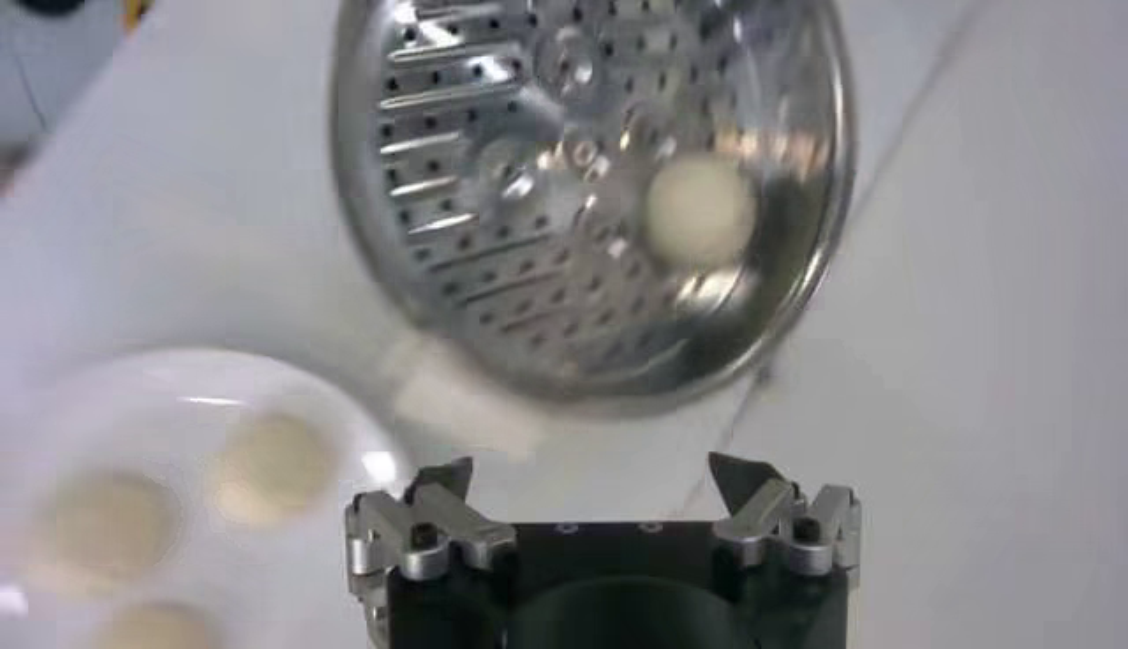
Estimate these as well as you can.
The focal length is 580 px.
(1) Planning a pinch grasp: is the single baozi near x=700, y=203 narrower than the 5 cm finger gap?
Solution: no
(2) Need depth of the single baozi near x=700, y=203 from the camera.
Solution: 35.7 cm
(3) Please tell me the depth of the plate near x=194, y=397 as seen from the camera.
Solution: 41.2 cm
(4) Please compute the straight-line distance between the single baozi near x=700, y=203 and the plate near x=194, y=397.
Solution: 37.5 cm
